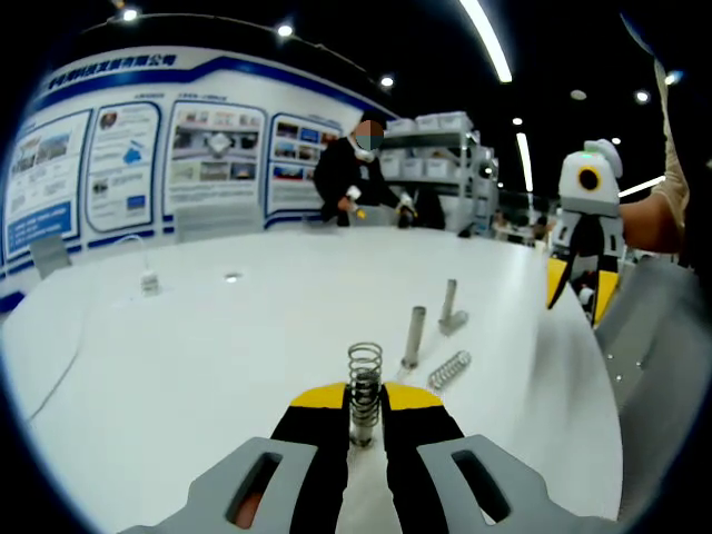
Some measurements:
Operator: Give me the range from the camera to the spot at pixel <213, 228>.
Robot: The spot at pixel <213, 228> lies at roughly 0.860 metres from the camera.
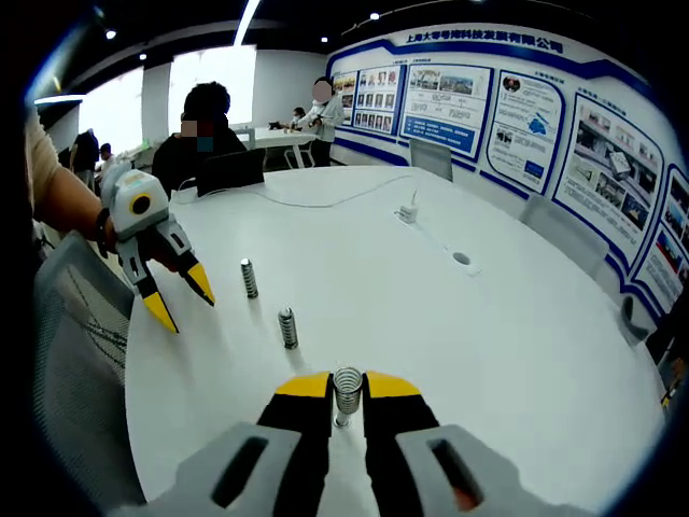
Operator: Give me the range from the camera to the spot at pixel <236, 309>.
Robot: The spot at pixel <236, 309> lies at roughly 0.268 metres from the camera.
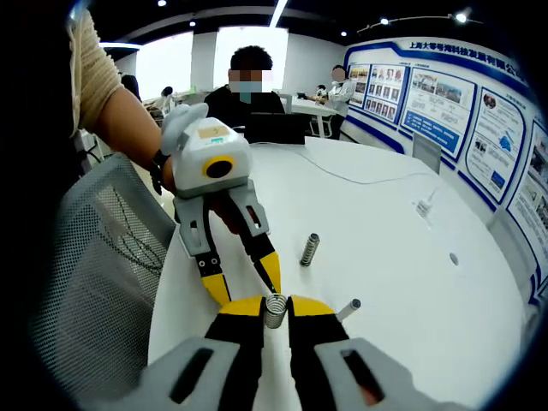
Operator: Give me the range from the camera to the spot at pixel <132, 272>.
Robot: The spot at pixel <132, 272> lies at roughly 0.194 metres from the camera.
